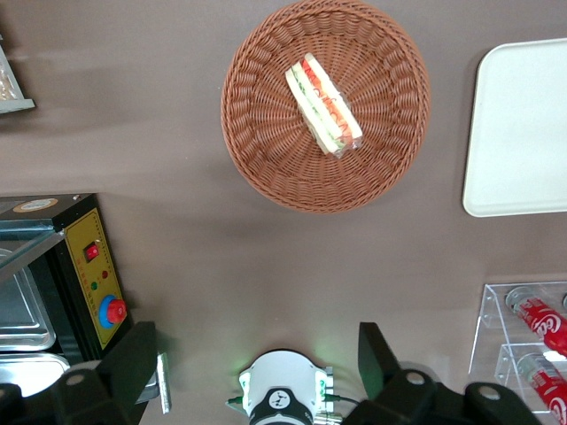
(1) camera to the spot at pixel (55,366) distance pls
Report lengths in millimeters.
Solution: Around 571 mm.
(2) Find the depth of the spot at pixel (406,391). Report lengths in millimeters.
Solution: Roughly 98 mm.
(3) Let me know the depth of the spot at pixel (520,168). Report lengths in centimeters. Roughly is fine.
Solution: About 56 cm from the camera.
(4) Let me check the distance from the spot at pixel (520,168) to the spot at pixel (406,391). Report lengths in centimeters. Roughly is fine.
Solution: 59 cm
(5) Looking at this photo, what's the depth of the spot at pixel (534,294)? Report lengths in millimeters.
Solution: Approximately 640 mm.
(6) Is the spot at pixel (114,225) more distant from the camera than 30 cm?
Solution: Yes.
